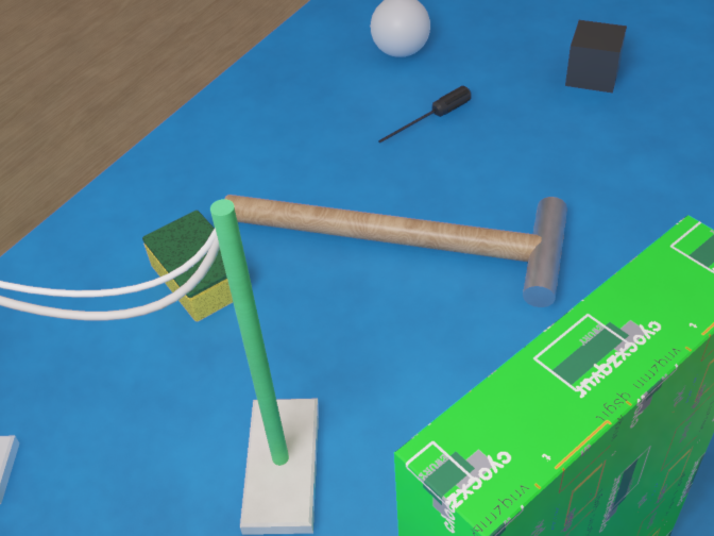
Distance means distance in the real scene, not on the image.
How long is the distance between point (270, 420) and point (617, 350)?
11.54 inches

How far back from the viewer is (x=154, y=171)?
36.02 inches

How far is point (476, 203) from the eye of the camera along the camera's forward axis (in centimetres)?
85.5

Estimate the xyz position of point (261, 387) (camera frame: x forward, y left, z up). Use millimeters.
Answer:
(587, 62, -78)

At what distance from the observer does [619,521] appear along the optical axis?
0.47 metres

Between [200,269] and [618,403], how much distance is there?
248 mm

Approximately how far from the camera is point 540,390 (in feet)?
1.23

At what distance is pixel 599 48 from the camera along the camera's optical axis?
92.7 centimetres

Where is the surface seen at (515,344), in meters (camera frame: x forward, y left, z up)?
(0.740, -0.130, -0.062)

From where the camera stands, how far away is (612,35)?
94.1 centimetres

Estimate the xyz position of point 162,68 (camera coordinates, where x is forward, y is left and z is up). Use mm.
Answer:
(2201, 476, 487)

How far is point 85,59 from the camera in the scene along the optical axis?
2249mm

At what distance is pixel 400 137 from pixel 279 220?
0.577 feet

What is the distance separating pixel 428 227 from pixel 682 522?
32.0 cm

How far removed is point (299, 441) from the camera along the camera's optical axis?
2.203 feet

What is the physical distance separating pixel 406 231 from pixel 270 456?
246 millimetres

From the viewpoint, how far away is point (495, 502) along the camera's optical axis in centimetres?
34.3

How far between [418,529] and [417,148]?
578 millimetres
